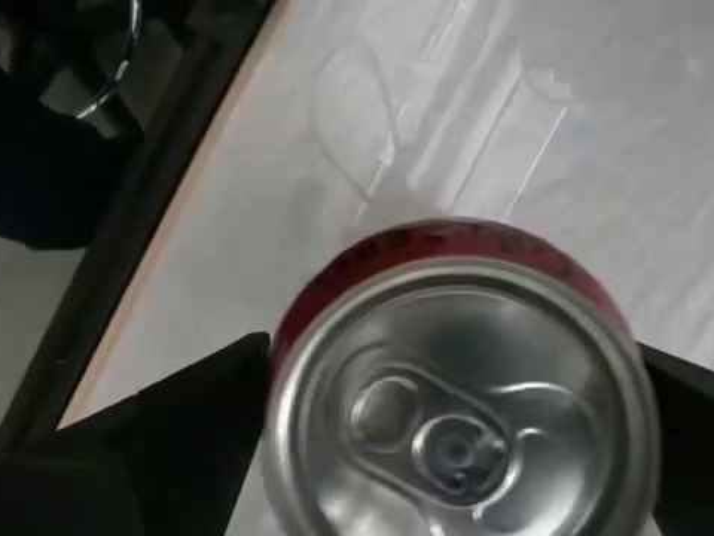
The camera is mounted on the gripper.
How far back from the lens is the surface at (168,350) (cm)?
Somewhere near 20.5 cm.
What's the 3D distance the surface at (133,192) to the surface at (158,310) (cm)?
Just about 4.9 cm.
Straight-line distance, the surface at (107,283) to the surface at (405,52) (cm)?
Roughly 15.1 cm.
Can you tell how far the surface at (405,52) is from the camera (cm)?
That's 18.6 cm.
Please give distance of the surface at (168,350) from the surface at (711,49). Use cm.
Around 24.2 cm, point to point.
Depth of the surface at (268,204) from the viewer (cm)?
About 19.6 cm.
